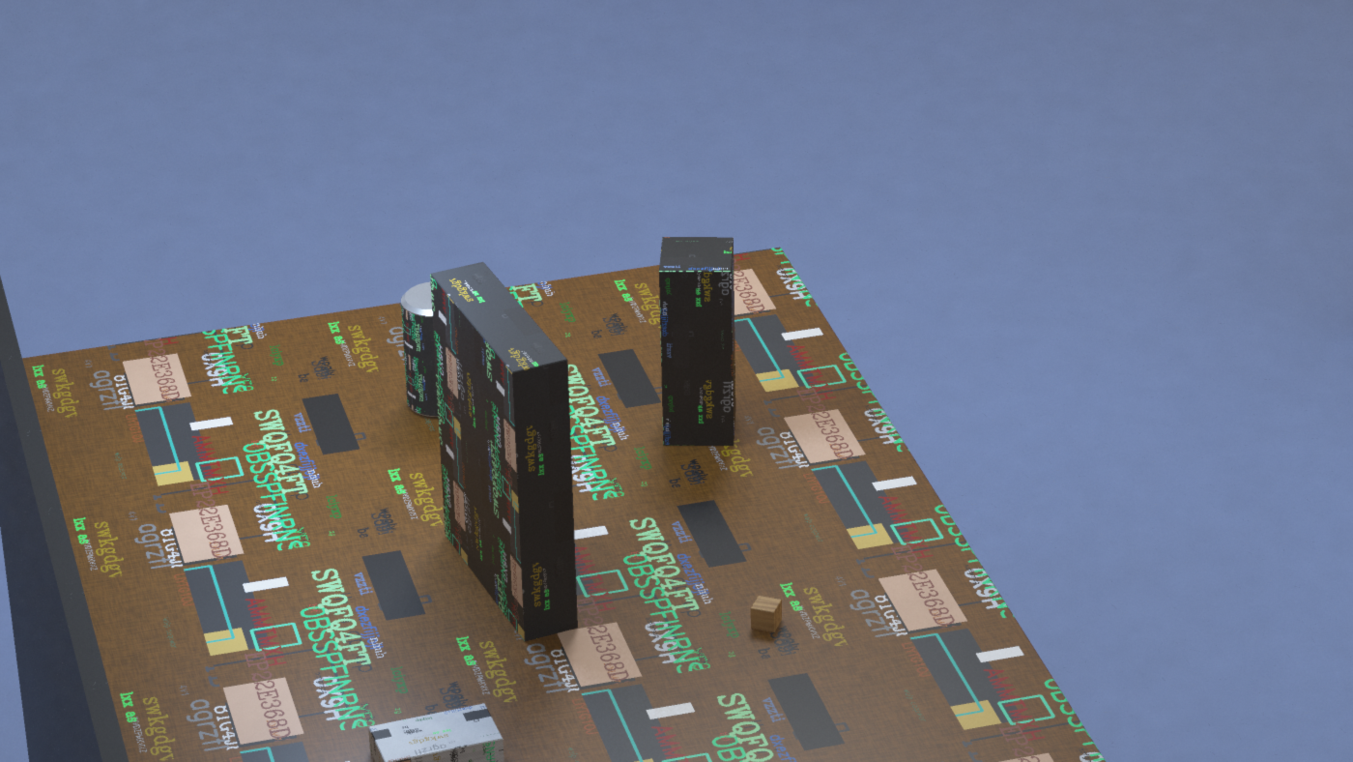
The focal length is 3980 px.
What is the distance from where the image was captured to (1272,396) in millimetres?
5322

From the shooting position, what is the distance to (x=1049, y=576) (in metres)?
4.951

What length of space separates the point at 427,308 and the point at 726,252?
11.84 inches

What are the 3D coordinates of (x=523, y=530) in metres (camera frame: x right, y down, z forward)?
(-0.136, 0.132, 3.522)

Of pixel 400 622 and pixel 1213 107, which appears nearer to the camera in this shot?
pixel 400 622

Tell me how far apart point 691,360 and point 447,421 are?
0.289m

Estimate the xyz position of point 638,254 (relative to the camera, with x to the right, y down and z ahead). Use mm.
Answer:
(-55, -181, 5704)

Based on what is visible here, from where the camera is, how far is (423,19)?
6.410m

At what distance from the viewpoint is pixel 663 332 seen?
149.94 inches

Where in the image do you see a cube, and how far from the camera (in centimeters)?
(765, 614), 357.9 centimeters

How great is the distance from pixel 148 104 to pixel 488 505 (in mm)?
2704

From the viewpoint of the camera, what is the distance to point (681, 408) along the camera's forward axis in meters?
3.850

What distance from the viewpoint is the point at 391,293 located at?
18.432 feet

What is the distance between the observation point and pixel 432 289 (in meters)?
3.603

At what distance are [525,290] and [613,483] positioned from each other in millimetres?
400

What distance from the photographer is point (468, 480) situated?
11.911 feet

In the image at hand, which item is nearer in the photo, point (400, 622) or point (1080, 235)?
point (400, 622)

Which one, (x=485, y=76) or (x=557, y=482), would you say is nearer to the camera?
(x=557, y=482)
